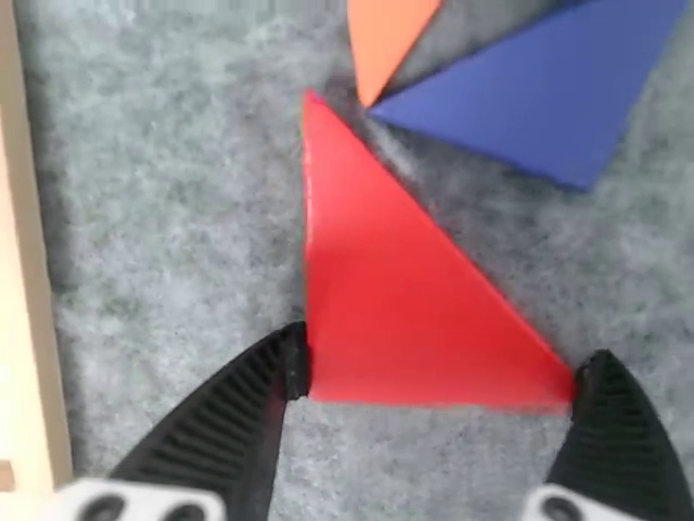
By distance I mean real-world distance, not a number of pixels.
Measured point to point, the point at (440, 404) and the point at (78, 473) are 9.9 centimeters apart.
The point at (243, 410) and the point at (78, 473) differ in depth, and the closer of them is the point at (243, 410).
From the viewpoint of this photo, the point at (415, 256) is 10.5 centimeters away.
